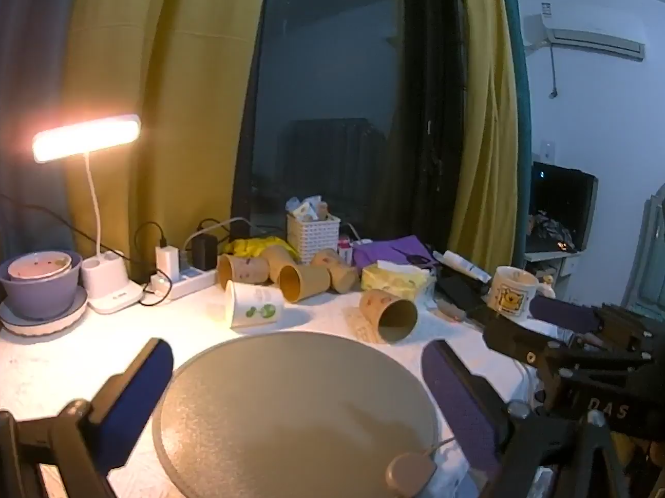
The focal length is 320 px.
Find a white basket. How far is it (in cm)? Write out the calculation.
Position in the image: (309, 238)
Opposite edges: (287, 238), (338, 238)
Span in pixels = 338 − 287 = 51 px
True span ≈ 12.1 cm
Depth = focal length × true span ÷ span in pixels = 320 × 12.1 ÷ 51 = 75.9 cm
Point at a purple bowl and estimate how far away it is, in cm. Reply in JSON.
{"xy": [35, 298], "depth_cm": 35.5}
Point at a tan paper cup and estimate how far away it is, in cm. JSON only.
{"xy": [392, 317], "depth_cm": 49.3}
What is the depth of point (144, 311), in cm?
49.9
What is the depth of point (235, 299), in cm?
45.5
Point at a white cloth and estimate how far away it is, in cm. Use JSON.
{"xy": [67, 360], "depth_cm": 33.1}
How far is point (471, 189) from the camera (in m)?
1.085
